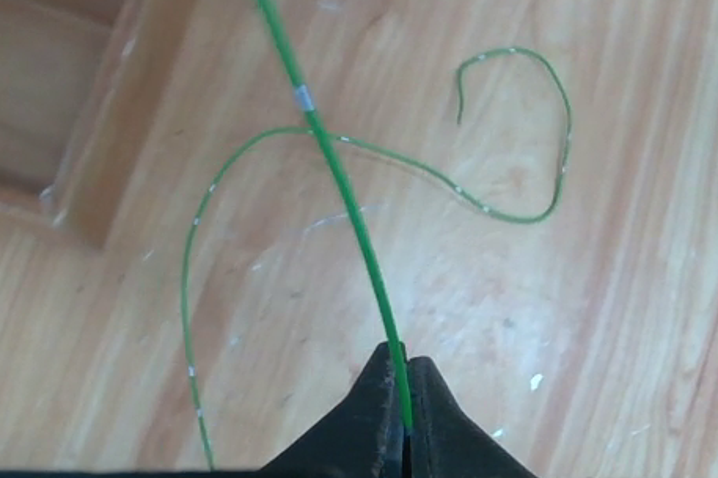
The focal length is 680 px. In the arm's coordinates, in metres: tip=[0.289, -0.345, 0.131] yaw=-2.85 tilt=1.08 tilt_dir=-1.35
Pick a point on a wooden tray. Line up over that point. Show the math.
Wooden tray: pixel (110, 134)
Going straight down, the gripper lands at: (370, 390)
Error right in the picture ≈ -0.093 m
Error up in the picture ≈ 0.080 m
Picture right, in the arm's axes = (cos(yaw), sin(yaw)) = (cos(-2.85), sin(-2.85)) = (-0.958, -0.287)
Picture up, in the arm's axes = (-sin(yaw), cos(yaw)) = (0.287, -0.958)
Move = error right * picture right + error up * picture up = -0.093 * (-0.958, -0.287) + 0.080 * (0.287, -0.958) = (0.112, -0.050) m
Target = tip + move = (0.289, -0.345) + (0.112, -0.050) = (0.401, -0.395) m
Length of the move = sqrt(0.112^2 + (-0.050)^2) = 0.123 m
Lined up before moving (within 0.02 m)? 0.123 >= 0.02, so no
